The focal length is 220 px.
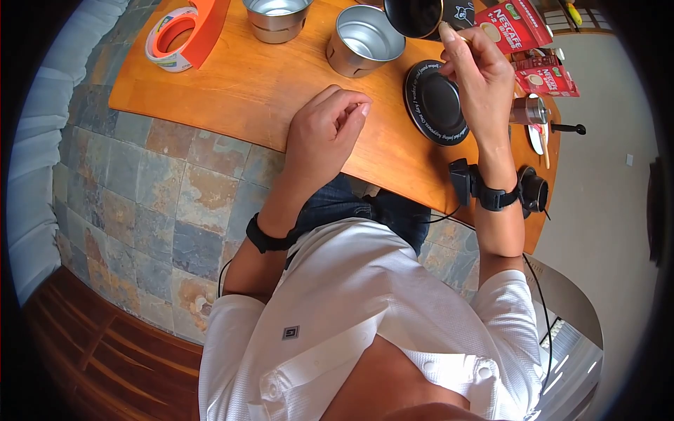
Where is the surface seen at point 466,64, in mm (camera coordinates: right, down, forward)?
(111, -128, 127)

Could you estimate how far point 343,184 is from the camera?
56.2 cm

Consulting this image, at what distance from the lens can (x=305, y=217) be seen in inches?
19.51

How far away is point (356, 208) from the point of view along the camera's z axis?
0.511 meters

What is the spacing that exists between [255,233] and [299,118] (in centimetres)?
15.4

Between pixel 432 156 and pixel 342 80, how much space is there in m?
0.180

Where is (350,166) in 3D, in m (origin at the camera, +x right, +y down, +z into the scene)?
(0.018, -0.062, 0.288)

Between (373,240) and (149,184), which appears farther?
(149,184)

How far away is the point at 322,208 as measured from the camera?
504mm

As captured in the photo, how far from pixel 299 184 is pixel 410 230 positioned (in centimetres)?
39.9

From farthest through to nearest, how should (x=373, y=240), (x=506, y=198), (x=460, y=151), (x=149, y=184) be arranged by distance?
(x=149, y=184) > (x=373, y=240) > (x=460, y=151) > (x=506, y=198)

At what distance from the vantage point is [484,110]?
0.471 feet

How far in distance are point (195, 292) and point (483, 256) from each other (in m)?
1.432

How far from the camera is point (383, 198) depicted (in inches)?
22.46

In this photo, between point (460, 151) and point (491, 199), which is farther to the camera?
point (460, 151)

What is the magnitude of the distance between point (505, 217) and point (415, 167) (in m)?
0.156

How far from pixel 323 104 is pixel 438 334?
25.8 centimetres

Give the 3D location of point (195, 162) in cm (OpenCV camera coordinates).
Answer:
(-70.1, -24.3, 87.7)

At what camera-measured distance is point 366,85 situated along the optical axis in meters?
0.261

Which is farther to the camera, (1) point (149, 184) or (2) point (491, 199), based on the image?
(1) point (149, 184)

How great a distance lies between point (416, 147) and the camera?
30.3 cm

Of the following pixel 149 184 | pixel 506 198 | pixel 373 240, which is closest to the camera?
pixel 506 198

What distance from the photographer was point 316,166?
8.62 inches
